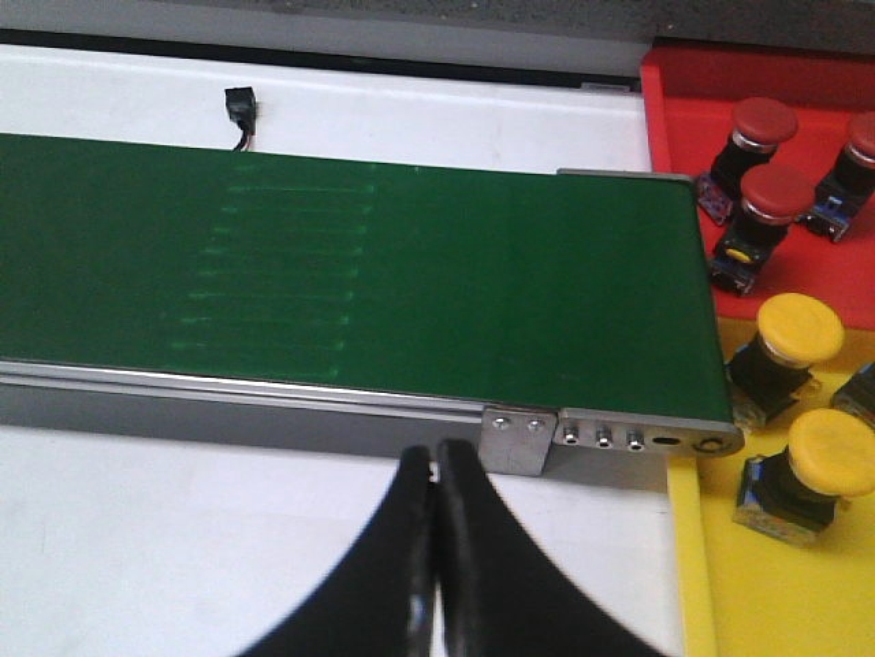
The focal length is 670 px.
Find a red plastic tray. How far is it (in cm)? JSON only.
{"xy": [693, 81], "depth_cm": 51.5}
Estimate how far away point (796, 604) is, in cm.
31.3
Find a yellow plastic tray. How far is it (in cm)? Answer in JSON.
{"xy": [760, 596], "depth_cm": 31.5}
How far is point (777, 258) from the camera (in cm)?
43.7
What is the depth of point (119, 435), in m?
0.365
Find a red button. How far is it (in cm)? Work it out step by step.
Location: (763, 119)
Edge pixels: (733, 121), (796, 121)
Span in the image = 796 - 733 = 63 px
Actual span ≈ 3.6 cm
Distance = focal length · actual span / span in the image = 670 · 3.6 / 63 = 38.3 cm
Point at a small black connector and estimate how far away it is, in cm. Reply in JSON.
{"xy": [241, 96], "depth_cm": 50.6}
